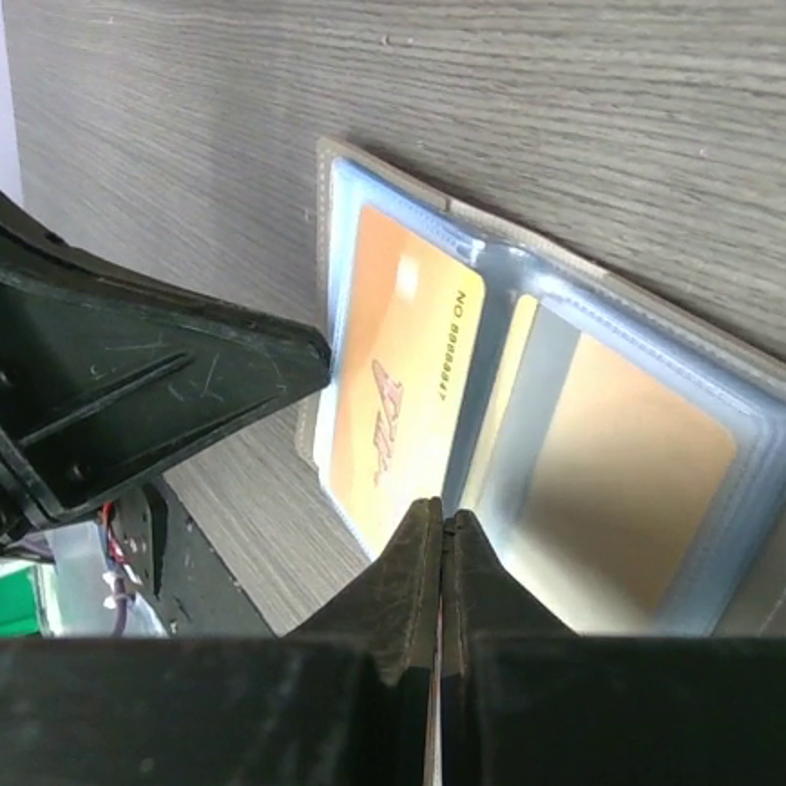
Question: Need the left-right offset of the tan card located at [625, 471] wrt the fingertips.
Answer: right 3.3 cm

